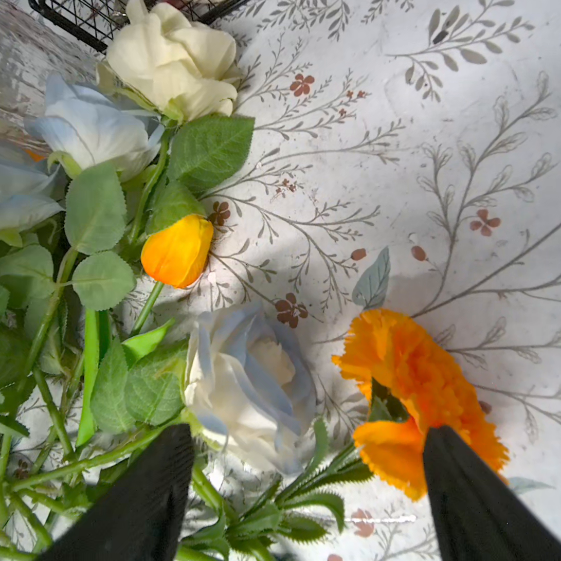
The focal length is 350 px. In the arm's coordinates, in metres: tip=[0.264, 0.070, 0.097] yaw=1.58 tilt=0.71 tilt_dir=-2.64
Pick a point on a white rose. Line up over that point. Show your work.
White rose: at (249, 387)
Spot straight below the gripper: (365, 389)
Gap right in the image: about -0.046 m
Gap up in the image: about 0.001 m
Image right, in the arm's axes = (cos(yaw), sin(yaw)) = (cos(1.58), sin(1.58)) = (-0.009, 1.000)
Image up, in the arm's axes = (-sin(yaw), cos(yaw)) = (-1.000, -0.009)
Move = gap right * image right + gap up * image up = -0.046 * (-0.009, 1.000) + 0.001 * (-1.000, -0.009) = (-0.001, -0.046) m
Target = tip + move = (0.264, 0.070) + (-0.001, -0.046) = (0.263, 0.024) m
Distance to move = sqrt((-0.001)^2 + (-0.046)^2) = 0.046 m
Lined up before the move (within 0.02 m)? 0.046 >= 0.02, so no
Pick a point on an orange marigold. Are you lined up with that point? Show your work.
Orange marigold: at (410, 367)
Spot straight below the gripper: (365, 389)
Gap right in the image: about 0.021 m
Gap up in the image: about 0.012 m
Image right, in the arm's axes = (cos(yaw), sin(yaw)) = (cos(1.58), sin(1.58)) = (-0.009, 1.000)
Image up, in the arm's axes = (-sin(yaw), cos(yaw)) = (-1.000, -0.009)
Move = gap right * image right + gap up * image up = 0.021 * (-0.009, 1.000) + 0.012 * (-1.000, -0.009) = (-0.012, 0.021) m
Target = tip + move = (0.264, 0.070) + (-0.012, 0.021) = (0.252, 0.091) m
Distance to move = sqrt((-0.012)^2 + 0.021^2) = 0.024 m
Lined up (within 0.02 m)? 0.024 >= 0.02, so no
